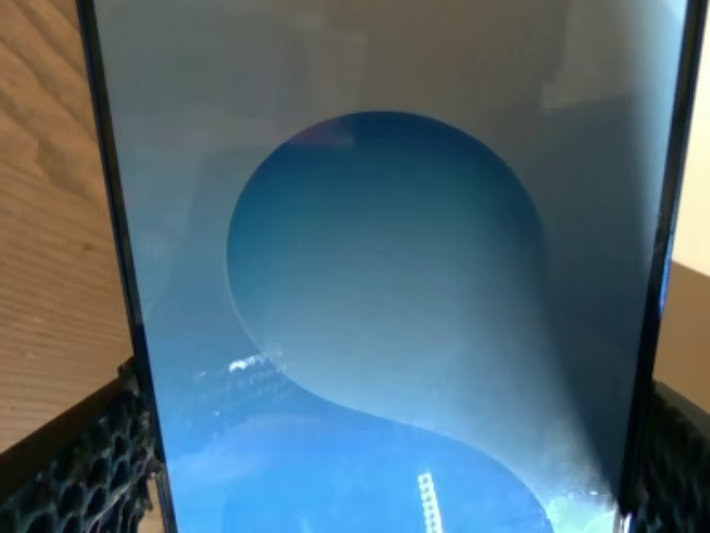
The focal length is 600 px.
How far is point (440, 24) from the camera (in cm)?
7.0
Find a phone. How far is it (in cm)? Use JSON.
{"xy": [392, 54], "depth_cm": 7.2}
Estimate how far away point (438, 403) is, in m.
0.086
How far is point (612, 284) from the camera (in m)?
0.080
